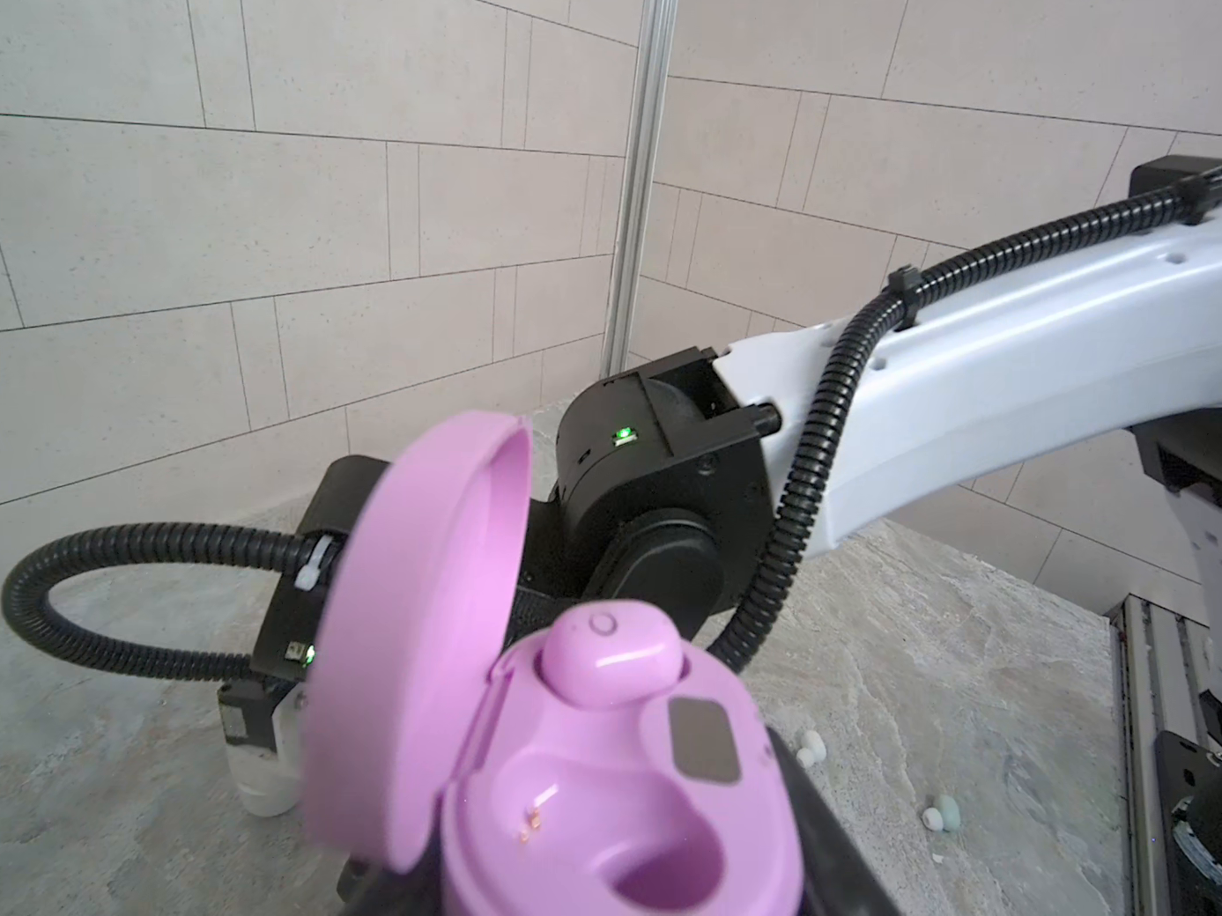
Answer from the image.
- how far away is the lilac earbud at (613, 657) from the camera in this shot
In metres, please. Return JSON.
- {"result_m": 0.085}
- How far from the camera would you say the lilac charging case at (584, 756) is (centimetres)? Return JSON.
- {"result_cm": 7.4}
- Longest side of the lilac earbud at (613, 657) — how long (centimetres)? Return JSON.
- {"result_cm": 2.1}
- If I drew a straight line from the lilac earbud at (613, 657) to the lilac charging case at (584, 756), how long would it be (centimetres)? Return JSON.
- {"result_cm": 1.4}
